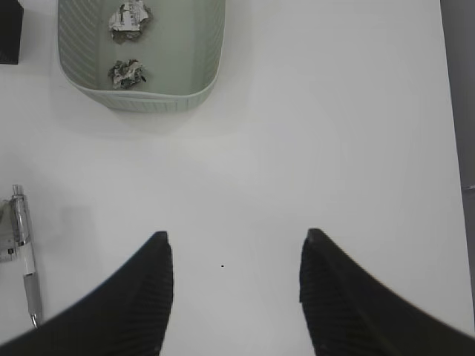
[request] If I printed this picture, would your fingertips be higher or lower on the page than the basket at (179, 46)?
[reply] The fingertips are lower in the picture.
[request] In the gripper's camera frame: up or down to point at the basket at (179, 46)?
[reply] Up, in the image.
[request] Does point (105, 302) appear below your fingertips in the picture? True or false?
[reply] True.
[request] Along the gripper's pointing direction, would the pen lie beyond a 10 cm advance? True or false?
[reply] True.
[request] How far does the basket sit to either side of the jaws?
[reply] It comes to 6.2 cm left.
